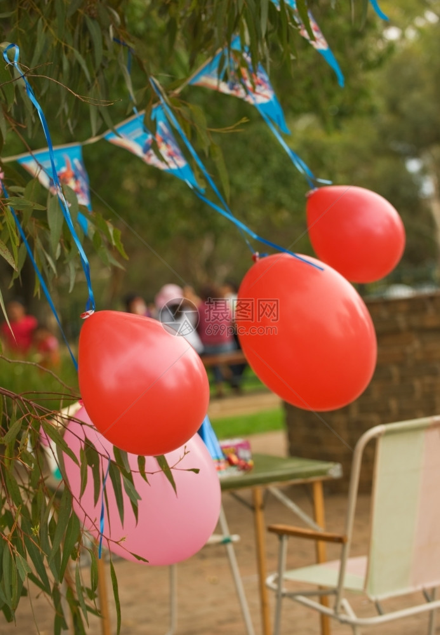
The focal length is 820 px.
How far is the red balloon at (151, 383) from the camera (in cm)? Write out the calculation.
Endpoints: (143, 317), (143, 455)
Physical size: about 26.7 cm
Size in pixels = 455 - 317 = 138 px
Distance from the camera = focal length * physical size / size in pixels = 820 * 26.7 / 138 = 158.7 cm
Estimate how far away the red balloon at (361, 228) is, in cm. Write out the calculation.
Endpoints: (308, 234), (405, 234)
Physical size: about 28.8 cm
Size in pixels = 405 - 308 = 97 px
Distance from the camera = focal length * physical size / size in pixels = 820 * 28.8 / 97 = 243.5 cm
